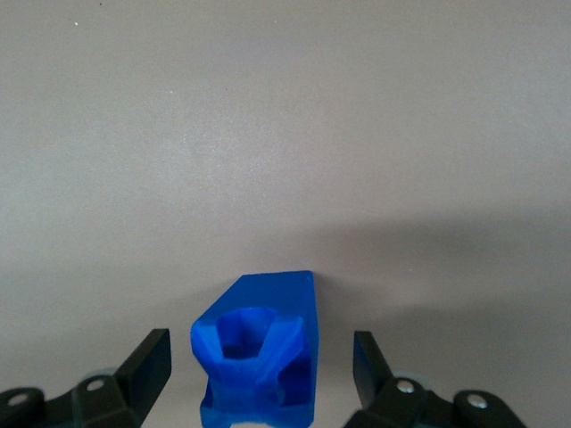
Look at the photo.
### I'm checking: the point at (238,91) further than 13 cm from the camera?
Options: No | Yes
Yes

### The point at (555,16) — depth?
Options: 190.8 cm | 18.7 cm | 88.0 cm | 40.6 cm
18.7 cm

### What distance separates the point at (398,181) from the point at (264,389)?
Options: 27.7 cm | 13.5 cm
13.5 cm

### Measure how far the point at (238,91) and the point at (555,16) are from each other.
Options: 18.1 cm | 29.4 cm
18.1 cm

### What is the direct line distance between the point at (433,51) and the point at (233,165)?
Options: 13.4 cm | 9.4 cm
13.4 cm

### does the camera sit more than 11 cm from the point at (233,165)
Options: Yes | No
Yes

